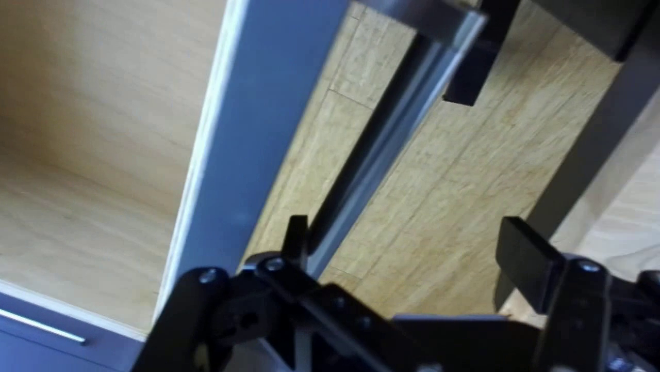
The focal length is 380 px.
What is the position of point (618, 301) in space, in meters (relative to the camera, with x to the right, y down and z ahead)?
(0.083, 0.033, 0.110)

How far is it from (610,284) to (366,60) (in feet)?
2.985

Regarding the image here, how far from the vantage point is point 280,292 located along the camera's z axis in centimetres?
10.2

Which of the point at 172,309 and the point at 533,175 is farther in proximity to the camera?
the point at 533,175

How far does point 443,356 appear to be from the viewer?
0.270 feet

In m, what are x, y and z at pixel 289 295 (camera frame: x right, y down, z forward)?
(-0.011, 0.028, 0.098)

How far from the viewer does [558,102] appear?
3.089 ft

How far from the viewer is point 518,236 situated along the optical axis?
146 mm

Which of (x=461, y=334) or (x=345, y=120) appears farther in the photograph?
(x=345, y=120)

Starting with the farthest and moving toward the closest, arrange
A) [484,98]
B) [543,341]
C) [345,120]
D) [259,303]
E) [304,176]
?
[304,176], [345,120], [484,98], [259,303], [543,341]

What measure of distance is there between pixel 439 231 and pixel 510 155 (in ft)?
1.078

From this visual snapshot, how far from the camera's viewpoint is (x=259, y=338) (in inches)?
4.59

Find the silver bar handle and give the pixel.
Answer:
(384,129)

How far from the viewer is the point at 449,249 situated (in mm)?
1264

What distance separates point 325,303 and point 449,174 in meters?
1.066

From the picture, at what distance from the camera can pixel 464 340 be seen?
88 mm

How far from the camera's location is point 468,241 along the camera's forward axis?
123.5cm

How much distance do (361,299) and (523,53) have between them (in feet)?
3.281
